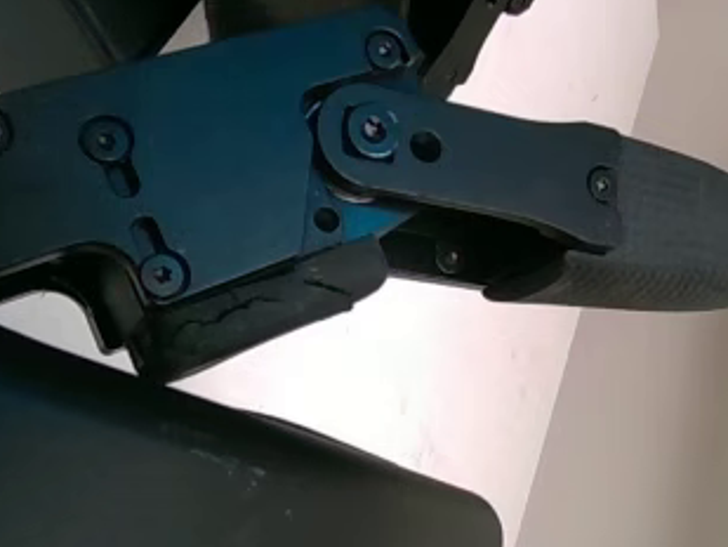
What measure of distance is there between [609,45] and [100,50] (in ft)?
2.376

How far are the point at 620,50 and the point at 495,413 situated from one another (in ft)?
1.453

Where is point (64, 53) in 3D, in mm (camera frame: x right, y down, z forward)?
(-61, -45, 194)

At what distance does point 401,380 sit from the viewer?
0.460 metres

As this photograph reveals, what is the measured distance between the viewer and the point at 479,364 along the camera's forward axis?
57.1 centimetres

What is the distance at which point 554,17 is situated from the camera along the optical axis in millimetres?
658

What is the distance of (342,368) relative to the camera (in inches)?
15.72

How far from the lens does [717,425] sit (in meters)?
0.805

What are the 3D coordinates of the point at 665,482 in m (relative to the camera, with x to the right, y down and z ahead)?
(0.263, 0.182, 0.791)

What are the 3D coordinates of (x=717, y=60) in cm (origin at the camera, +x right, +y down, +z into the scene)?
(40.8, -24.6, 103.8)

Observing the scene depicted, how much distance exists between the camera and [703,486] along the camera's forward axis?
780 mm

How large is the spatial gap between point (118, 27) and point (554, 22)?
0.521 metres

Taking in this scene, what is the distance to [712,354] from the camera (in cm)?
84.3

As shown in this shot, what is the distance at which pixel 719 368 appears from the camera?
833 mm

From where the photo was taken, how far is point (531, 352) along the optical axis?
676mm

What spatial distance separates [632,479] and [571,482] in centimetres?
5.4
